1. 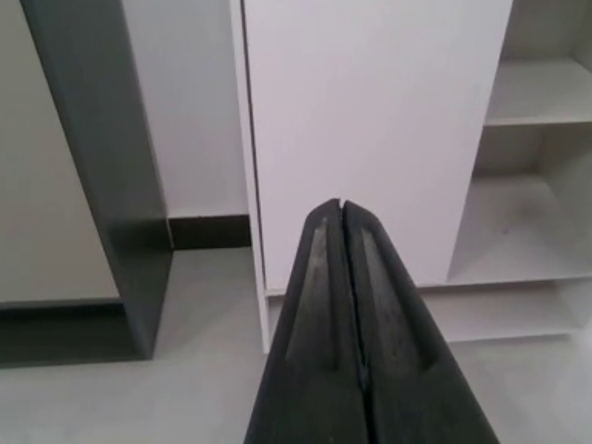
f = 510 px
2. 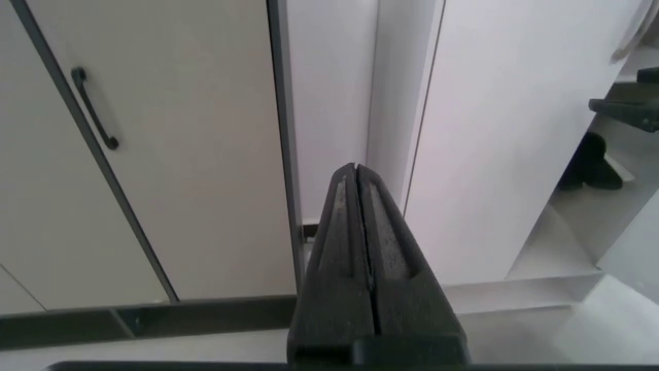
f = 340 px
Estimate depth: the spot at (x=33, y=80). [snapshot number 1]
About 0.42 m.
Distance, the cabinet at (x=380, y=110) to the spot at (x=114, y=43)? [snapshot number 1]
About 0.33 m.
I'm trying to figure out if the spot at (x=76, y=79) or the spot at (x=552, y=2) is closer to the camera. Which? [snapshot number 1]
The spot at (x=76, y=79).
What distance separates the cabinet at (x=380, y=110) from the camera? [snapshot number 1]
About 0.45 m.
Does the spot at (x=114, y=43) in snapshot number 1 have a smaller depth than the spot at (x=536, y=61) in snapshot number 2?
No.
